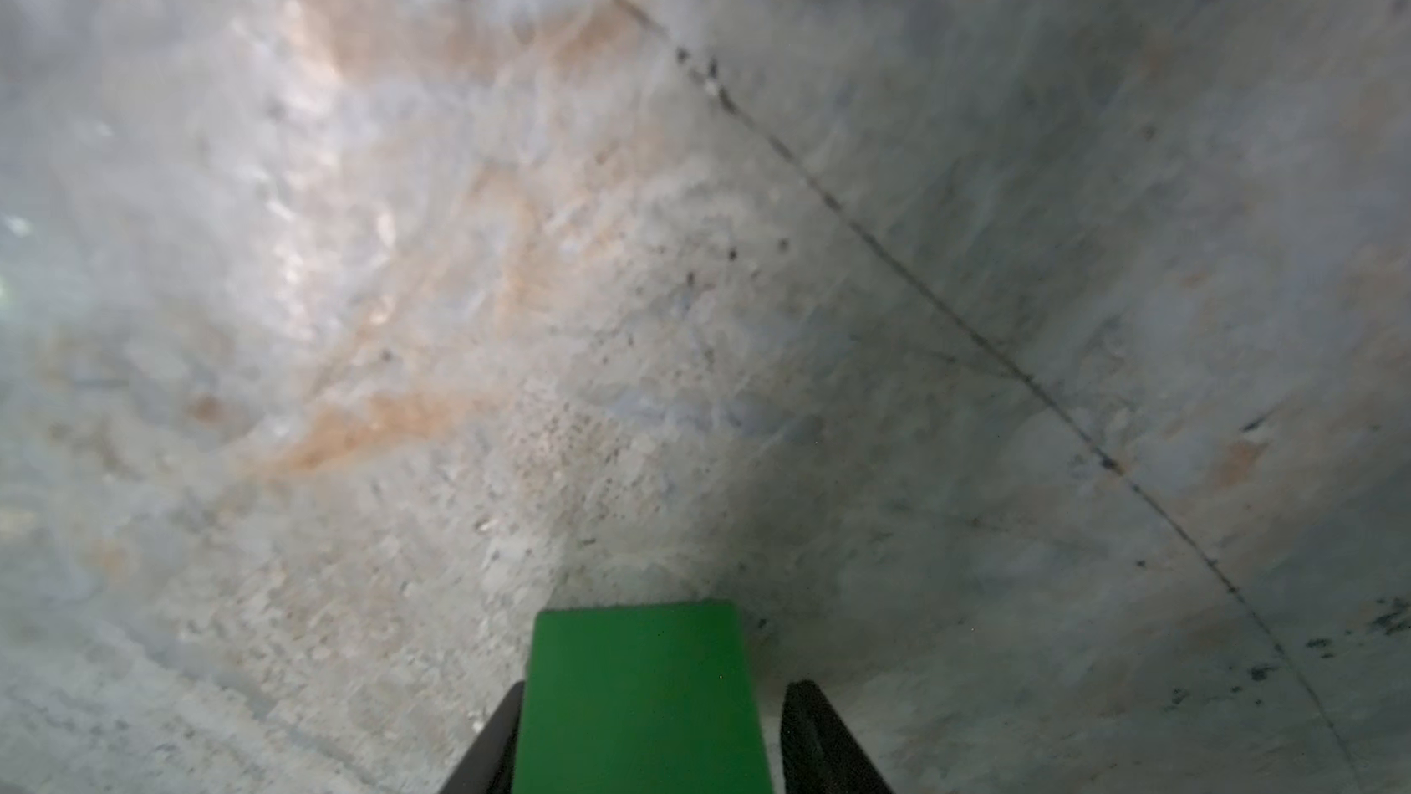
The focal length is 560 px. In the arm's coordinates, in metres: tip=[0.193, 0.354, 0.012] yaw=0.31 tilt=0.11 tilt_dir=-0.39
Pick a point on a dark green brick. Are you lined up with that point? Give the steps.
Dark green brick: at (641, 748)
Where the gripper would land: (652, 672)
Offset right in the image ≈ -0.004 m
Offset up in the image ≈ 0.018 m, after correcting for the viewing angle (in raw pixels, the point is below the landing spot)
Image right, in the arm's axes = (cos(yaw), sin(yaw)) = (cos(0.31), sin(0.31)) = (0.952, 0.305)
Image up, in the arm's axes = (-sin(yaw), cos(yaw)) = (-0.305, 0.952)
Move = offset right × image right + offset up × image up = -0.004 × (0.952, 0.305) + 0.018 × (-0.305, 0.952) = (-0.009, 0.016) m
Target = tip + move = (0.193, 0.354) + (-0.009, 0.016) = (0.184, 0.370) m
Distance to move = √((-0.009)² + 0.016²) = 0.018 m
Lined up (within 0.02 m)? 0.018 < 0.02, so yes
